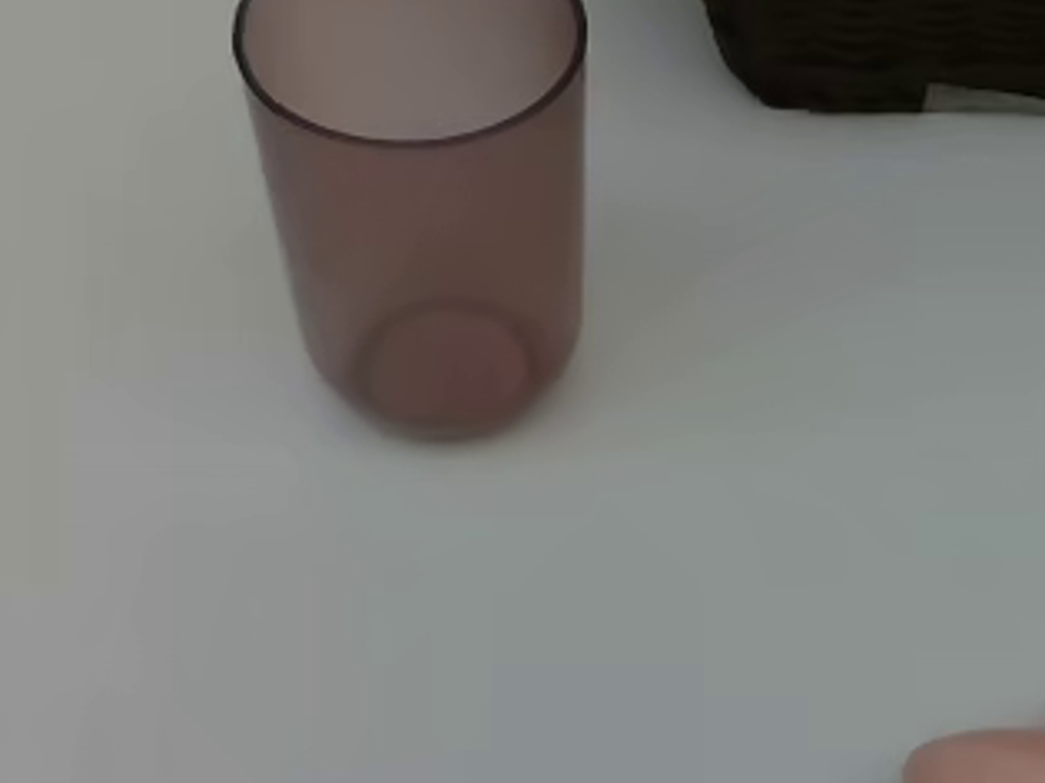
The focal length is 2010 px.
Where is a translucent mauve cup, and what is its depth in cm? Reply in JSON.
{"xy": [413, 48], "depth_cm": 43.7}
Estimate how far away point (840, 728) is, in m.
0.426
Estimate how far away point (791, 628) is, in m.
0.440
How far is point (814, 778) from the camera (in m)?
0.419
